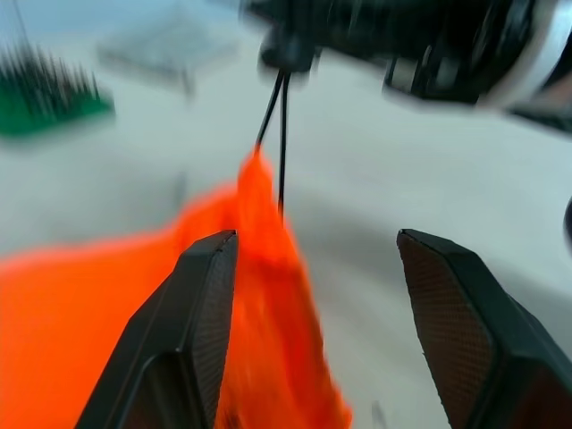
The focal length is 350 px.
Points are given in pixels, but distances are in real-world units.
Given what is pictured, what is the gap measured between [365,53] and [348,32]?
0.010m

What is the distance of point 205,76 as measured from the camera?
18.30 inches

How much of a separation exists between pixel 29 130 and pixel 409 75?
309mm

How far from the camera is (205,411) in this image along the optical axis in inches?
2.57

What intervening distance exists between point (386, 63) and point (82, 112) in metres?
0.307

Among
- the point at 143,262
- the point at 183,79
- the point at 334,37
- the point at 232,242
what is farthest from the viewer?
the point at 183,79

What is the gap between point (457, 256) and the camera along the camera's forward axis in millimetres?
76

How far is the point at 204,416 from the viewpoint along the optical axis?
65 millimetres

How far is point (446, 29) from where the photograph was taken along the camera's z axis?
13.1cm

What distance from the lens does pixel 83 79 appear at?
0.396 metres

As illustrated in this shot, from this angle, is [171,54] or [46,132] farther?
[171,54]

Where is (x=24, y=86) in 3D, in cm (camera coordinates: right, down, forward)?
(-24.5, -12.3, 33.1)

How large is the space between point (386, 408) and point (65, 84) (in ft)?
1.269

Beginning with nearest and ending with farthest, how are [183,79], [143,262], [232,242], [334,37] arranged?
[232,242], [334,37], [143,262], [183,79]

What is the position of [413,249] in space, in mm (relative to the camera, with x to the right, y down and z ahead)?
(33, 9, 92)

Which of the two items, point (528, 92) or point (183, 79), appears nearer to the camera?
point (528, 92)

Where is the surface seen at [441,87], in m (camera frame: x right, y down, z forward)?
(0.062, -0.052, 0.141)

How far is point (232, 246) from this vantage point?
9.6cm

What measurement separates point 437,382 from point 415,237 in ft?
0.115

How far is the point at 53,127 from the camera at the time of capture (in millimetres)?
311

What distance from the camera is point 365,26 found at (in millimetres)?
131

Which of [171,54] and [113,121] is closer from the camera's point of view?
[113,121]

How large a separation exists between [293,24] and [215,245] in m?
0.096
